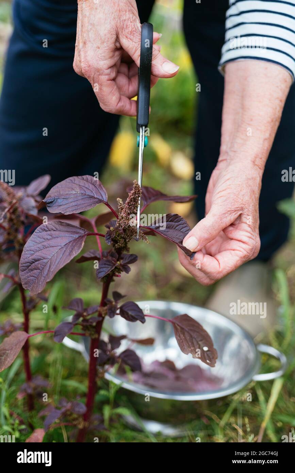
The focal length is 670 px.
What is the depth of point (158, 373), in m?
0.788
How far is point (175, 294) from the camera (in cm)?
107.0
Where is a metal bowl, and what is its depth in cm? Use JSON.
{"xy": [167, 347], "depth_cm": 88.5}
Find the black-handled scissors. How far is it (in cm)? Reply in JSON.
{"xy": [144, 99], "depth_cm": 60.9}
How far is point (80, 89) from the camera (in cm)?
85.3
